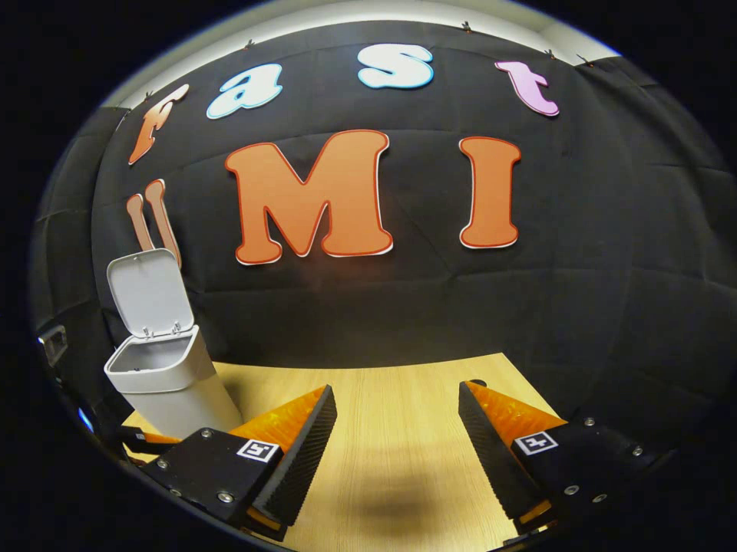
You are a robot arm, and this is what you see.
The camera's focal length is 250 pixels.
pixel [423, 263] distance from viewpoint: 547 millimeters
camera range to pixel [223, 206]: 486 millimeters
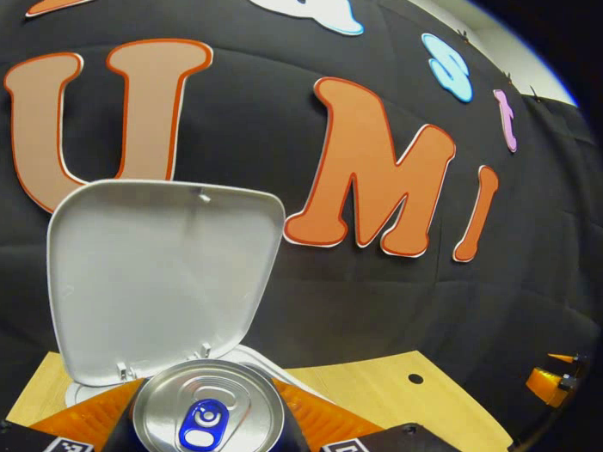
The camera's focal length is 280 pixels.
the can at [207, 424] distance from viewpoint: 81 millimeters
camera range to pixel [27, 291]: 292 millimeters
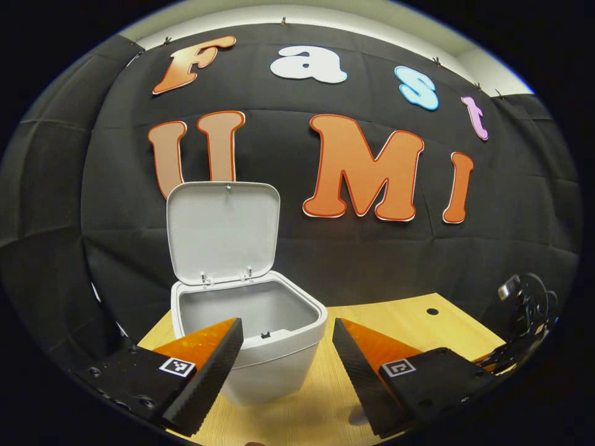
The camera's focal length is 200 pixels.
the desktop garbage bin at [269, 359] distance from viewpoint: 197 millimeters
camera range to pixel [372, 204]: 551 millimeters
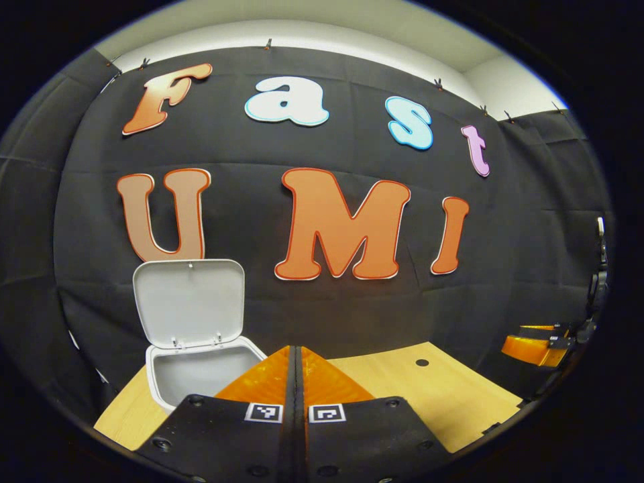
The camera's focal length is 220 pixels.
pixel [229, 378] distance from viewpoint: 389 millimeters
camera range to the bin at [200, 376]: 336 millimeters
